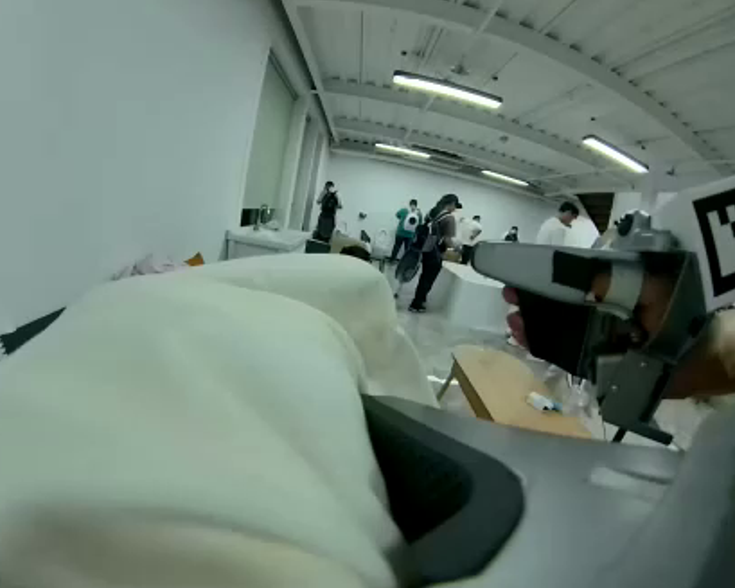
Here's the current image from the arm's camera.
I need to know which is nearer the camera, the spot at (274, 162) or the spot at (590, 324). -> spot at (590, 324)
Is the separation between the spot at (419, 338) and the camera under 6 meters? Reply YES or NO. -> YES
Which has more distance from the camera: the spot at (345, 54) or the spot at (279, 180)? -> spot at (279, 180)
Is it more than 1 meter from the camera to the spot at (511, 94)? Reply YES or NO. -> YES
What is the distance between the camera and the spot at (250, 198) in m? -> 2.57
How far does the spot at (345, 54) sit from the spot at (279, 180) in m? -> 1.81
